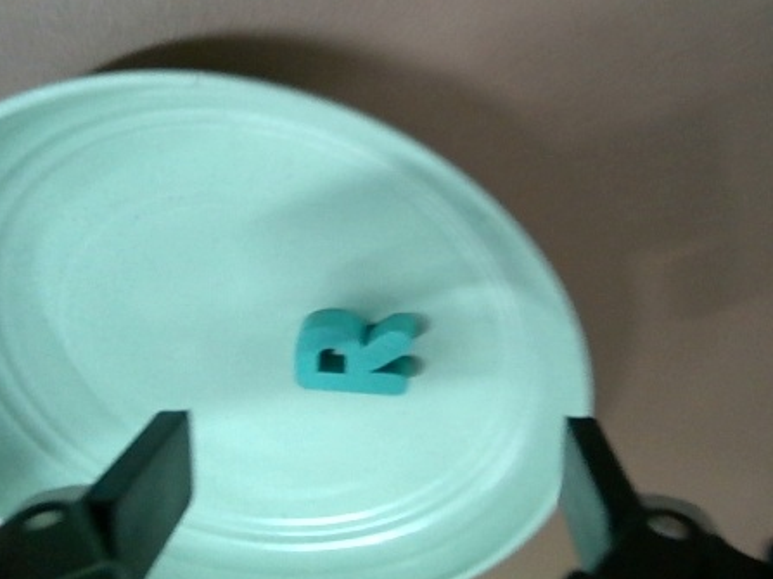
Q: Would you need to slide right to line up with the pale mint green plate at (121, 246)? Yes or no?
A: no
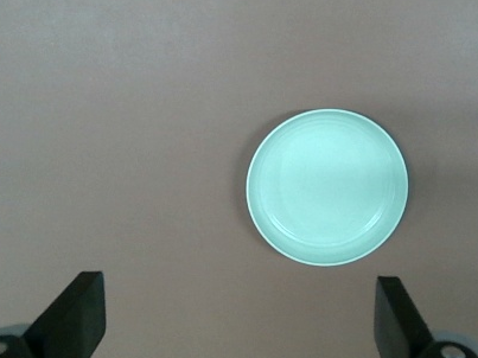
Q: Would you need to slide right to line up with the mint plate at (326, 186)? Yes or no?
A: yes
